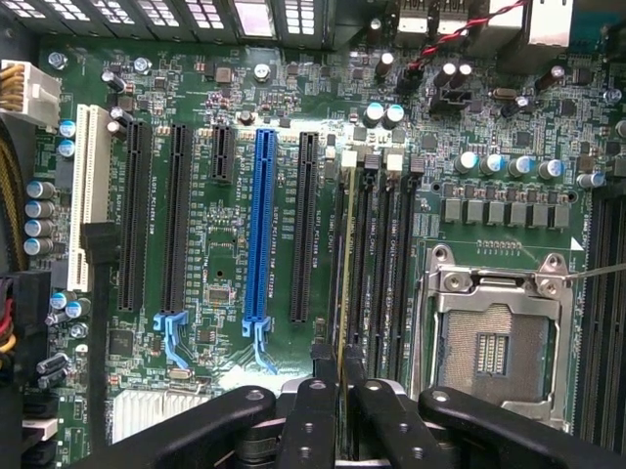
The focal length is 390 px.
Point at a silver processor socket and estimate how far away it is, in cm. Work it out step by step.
Location: (499, 342)
Endpoints: (421, 330), (571, 342)
Span in pixels = √((571 - 421)² + (342 - 330)²) = 150 px
Actual span ≈ 7.4 cm
Distance from the camera = focal length × actual span / span in pixels = 390 × 7.4 / 150 = 19.2 cm
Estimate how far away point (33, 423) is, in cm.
18.7
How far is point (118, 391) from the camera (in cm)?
19.1
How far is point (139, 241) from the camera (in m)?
0.186
